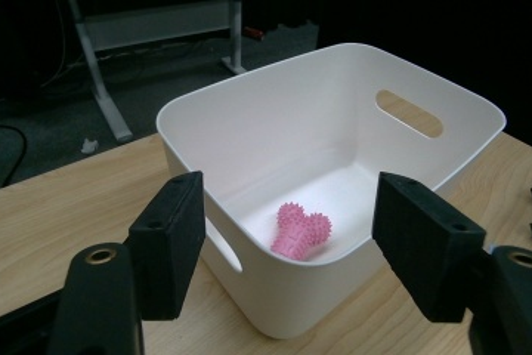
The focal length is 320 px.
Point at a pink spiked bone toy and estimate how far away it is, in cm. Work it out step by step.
Location: (303, 230)
Endpoints: (279, 225), (321, 242)
Apparent size = √((321 − 279)² + (242 − 225)²) = 45 px
Physical size ≈ 4.6 cm
Depth = focal length × physical size / apparent size = 320 × 4.6 / 45 = 32.7 cm
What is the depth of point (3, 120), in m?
1.458
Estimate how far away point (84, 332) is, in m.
0.049
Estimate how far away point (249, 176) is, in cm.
38.4
